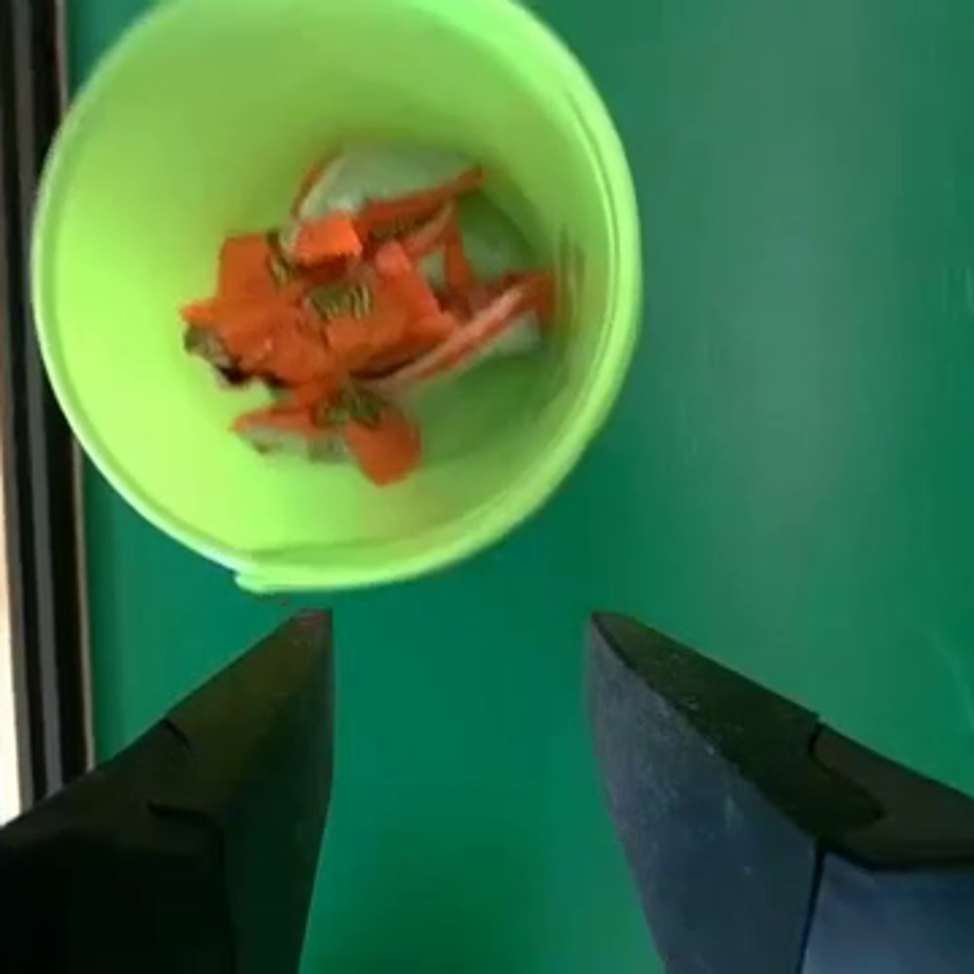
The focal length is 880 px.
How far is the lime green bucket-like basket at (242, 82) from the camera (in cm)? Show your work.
Physical size ≈ 14.7 cm
Edges: (33, 294), (637, 294)
Size in pixels = 637 - 33 = 604 px
Distance = focal length · physical size / size in pixels = 880 · 14.7 / 604 = 21.4 cm
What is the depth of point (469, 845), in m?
0.332
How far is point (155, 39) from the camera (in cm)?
20.7
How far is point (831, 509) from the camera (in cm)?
29.7
